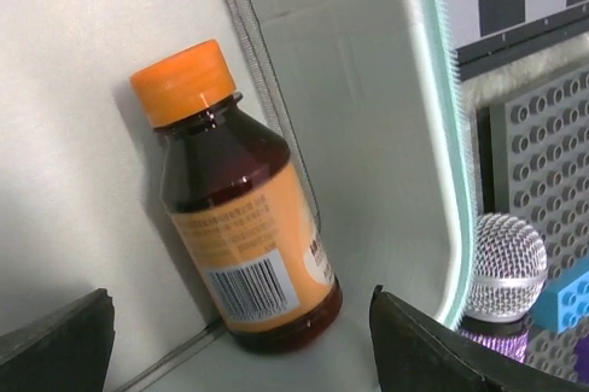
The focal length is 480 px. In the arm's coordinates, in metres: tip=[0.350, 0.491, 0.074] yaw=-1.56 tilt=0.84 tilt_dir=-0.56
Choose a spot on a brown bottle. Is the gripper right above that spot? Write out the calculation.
Brown bottle: at (233, 197)
Spot straight below the gripper: (227, 293)
Error right in the image ≈ -0.003 m
Error up in the image ≈ 0.033 m
Image right, in the arm's axes = (cos(yaw), sin(yaw)) = (cos(-1.56), sin(-1.56)) = (0.011, -1.000)
Image up, in the arm's axes = (-sin(yaw), cos(yaw)) = (1.000, 0.011)
Move = error right × image right + error up × image up = -0.003 × (0.011, -1.000) + 0.033 × (1.000, 0.011) = (0.033, 0.003) m
Goal = tip + move = (0.350, 0.491) + (0.033, 0.003) = (0.383, 0.494) m
Distance to move = √(0.033² + 0.003²) = 0.033 m
Lined up (within 0.02 m)? 0.033 ≥ 0.02, so no
